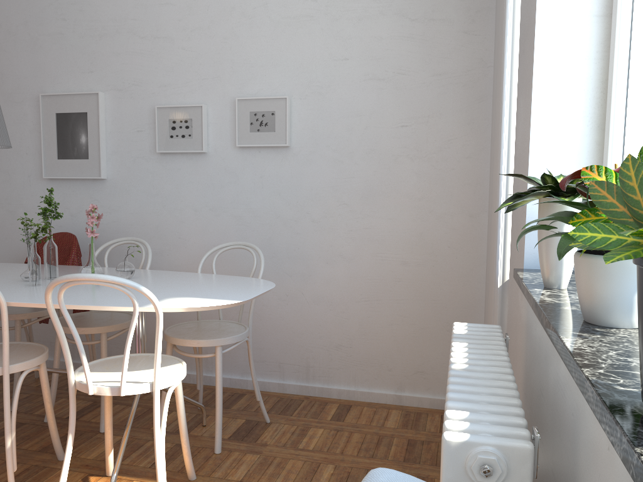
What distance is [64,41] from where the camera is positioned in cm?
345

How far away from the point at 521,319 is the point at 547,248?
496 mm

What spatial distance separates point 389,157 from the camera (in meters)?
3.03

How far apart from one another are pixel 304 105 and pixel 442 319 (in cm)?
141

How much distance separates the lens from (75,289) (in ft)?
7.56

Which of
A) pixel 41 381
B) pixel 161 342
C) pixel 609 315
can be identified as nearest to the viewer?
pixel 609 315

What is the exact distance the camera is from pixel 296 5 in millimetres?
3071

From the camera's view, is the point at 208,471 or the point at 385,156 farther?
the point at 385,156

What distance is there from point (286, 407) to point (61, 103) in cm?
230

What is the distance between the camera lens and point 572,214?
111 centimetres

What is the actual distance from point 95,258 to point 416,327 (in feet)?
5.55

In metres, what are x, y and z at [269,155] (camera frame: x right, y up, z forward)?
(-0.30, 0.55, 3.19)

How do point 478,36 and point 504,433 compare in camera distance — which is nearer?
point 504,433

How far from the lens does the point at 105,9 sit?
3.36 m

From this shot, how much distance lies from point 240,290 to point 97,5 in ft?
7.24

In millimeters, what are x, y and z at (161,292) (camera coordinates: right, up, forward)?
(-650, -168, 2256)

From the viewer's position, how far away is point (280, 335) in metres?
3.28

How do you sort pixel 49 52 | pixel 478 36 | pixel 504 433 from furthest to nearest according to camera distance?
1. pixel 49 52
2. pixel 478 36
3. pixel 504 433

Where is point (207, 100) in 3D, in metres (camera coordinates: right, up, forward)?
(-0.67, 0.88, 3.25)

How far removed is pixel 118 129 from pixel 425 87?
6.11 feet

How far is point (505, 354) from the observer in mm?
1416

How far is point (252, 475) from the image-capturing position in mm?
2331

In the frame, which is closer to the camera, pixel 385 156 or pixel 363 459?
pixel 363 459
